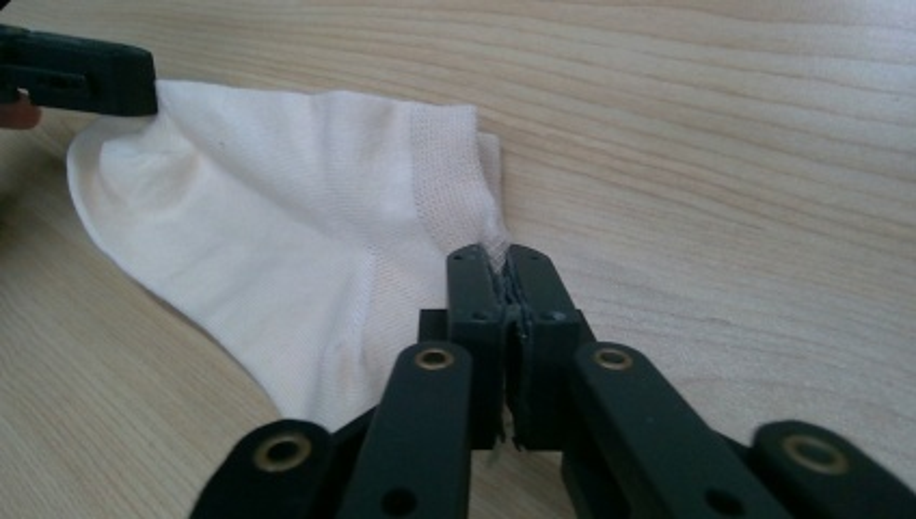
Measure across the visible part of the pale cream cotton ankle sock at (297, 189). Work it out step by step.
Physical span ≈ 9.3 cm
Endpoints: (186, 314), (381, 97)
Apparent span = √((381 - 186)² + (314 - 97)²) = 292 px
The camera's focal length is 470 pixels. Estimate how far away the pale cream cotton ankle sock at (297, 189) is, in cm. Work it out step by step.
Depth = focal length × physical span / apparent span = 470 × 9.3 / 292 = 15.0 cm
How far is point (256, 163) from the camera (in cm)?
15.9
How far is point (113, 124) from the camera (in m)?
0.189
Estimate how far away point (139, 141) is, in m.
0.185
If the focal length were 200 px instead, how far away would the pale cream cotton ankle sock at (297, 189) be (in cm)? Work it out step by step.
Depth = focal length × physical span / apparent span = 200 × 9.3 / 292 = 6.4 cm
